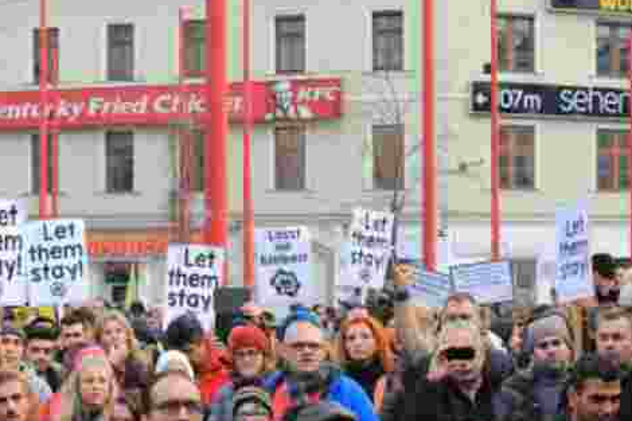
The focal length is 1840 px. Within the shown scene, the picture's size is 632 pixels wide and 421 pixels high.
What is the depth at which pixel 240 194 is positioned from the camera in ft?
171

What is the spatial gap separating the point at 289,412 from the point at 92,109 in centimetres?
4750

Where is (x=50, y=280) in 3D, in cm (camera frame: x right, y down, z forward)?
(-252, 66, 1738)

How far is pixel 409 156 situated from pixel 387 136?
915mm

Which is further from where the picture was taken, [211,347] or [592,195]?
[592,195]

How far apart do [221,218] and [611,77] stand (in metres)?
35.9

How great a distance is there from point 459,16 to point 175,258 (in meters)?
36.0

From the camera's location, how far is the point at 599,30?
173 ft

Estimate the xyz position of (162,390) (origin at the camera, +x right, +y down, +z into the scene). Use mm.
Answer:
(-533, 624, 6345)

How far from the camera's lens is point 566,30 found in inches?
2053

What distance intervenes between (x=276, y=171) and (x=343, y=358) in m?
41.4

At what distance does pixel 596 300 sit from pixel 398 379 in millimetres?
5118

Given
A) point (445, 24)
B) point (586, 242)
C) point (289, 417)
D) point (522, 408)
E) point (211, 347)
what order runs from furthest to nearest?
1. point (445, 24)
2. point (586, 242)
3. point (211, 347)
4. point (522, 408)
5. point (289, 417)

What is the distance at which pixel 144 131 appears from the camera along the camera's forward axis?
53.5m

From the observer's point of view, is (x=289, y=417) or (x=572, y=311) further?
(x=572, y=311)

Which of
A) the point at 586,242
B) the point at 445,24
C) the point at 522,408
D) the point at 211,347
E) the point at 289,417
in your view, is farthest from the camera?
the point at 445,24

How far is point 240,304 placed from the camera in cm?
1691

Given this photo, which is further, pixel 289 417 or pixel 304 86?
pixel 304 86

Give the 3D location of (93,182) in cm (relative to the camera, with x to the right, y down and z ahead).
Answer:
(-656, -83, 5407)

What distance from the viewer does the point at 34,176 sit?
5508 cm

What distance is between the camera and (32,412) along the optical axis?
965 cm

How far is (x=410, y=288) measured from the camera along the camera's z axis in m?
15.6

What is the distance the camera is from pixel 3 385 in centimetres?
860
